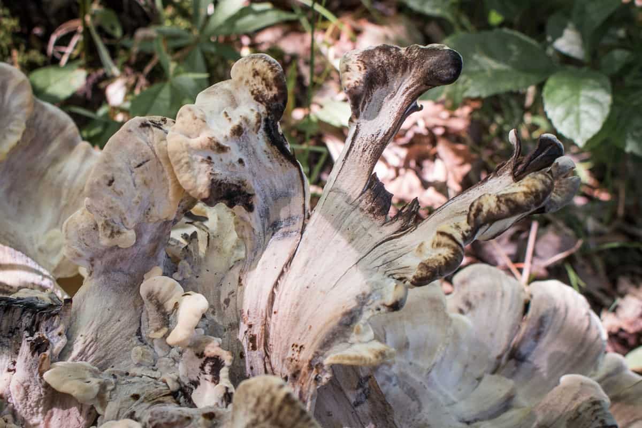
Q: More than 1 in wide: is that true of the broad green leaf @ 498,62?
A: yes
Q: need width of the twig @ 529,253
Use inches.
A: 0.2 in
Q: Measure the width of the trumpet-shaped fungal lobe @ 160,303 from the image. Use inches.
A: 0.8 in
Q: Which of these two is further from the camera: the broad green leaf @ 498,62, the trumpet-shaped fungal lobe @ 160,303?
A: the broad green leaf
Q: For this image, determine the depth of the twig @ 529,253. Use inches.
A: 23.9 in
Q: I'd like the distance from the camera to the rippled white fungal cap @ 80,382. Use inches.
A: 12.4 in
